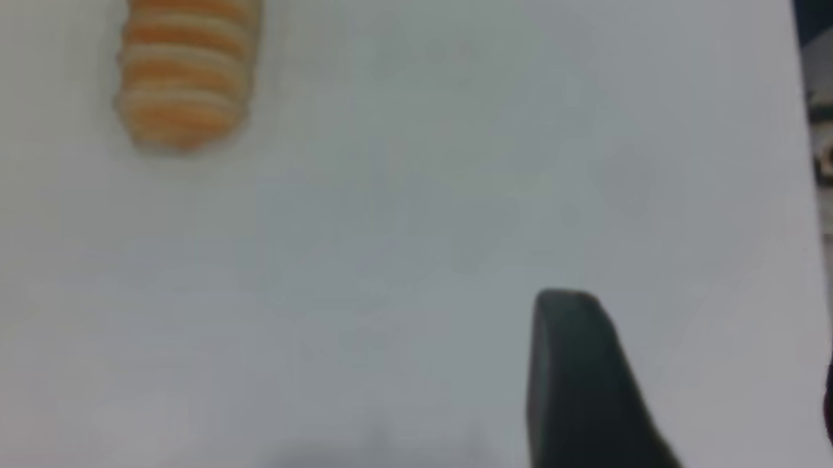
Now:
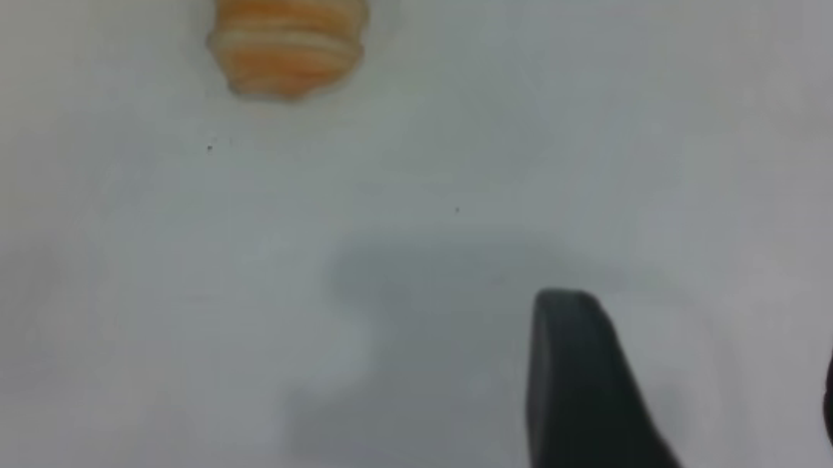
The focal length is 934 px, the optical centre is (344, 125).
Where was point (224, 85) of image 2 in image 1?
[128, 143]
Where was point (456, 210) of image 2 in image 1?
[329, 247]
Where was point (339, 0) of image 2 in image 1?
[226, 66]
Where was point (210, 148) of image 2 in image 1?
[115, 196]
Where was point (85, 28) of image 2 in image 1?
[7, 96]
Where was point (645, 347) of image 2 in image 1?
[493, 361]
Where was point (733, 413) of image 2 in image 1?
hidden
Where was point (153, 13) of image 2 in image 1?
[68, 84]
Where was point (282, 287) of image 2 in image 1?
[177, 315]
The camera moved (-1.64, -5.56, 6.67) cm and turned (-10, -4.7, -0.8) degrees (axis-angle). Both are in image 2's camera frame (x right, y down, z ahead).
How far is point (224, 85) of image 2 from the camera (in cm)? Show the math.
In image 1: (128, 143)
Lens distortion: small
Corrected for the turn = (128, 143) rotated by (10, 4.7, 0.8) degrees = (206, -23)
Parallax in y = -23 - 85 = -108 px
Pixels from centre = -23 - 125 = -148 px
Depth = (focal length * move down - pixels from centre * move ahead) / parallax = (934 * (-5.56) - (-148) * 6.67) / (-108) = (-5193.04 - (-987.16)) / (-108) = -4205.88 / (-108) = 38.9 cm
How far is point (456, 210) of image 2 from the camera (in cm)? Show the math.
In image 1: (329, 247)
Lens distortion: small
Corrected for the turn = (329, 247) rotated by (10, 4.7, 0.8) degrees = (405, 84)
Parallax in y = 84 - 210 = -126 px
Pixels from centre = 84 - 125 = -41 px
Depth = (focal length * move down - pixels from centre * move ahead) / parallax = (934 * (-5.56) - (-41) * 6.67) / (-126) = (-5193.04 - (-273.47)) / (-126) = -4919.57 / (-126) = 39.0 cm
